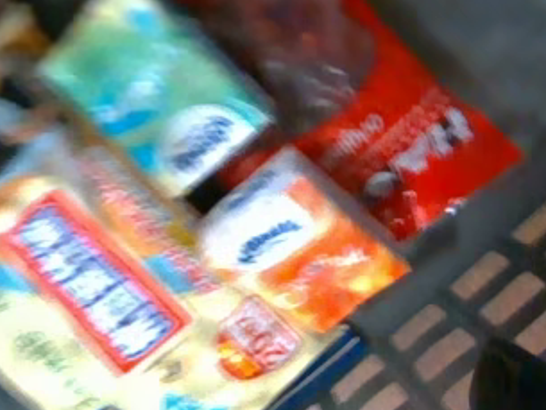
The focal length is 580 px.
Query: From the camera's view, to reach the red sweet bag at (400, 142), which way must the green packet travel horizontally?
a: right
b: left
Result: a
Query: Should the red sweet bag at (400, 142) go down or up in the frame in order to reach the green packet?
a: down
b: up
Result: b
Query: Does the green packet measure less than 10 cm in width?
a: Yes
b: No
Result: a
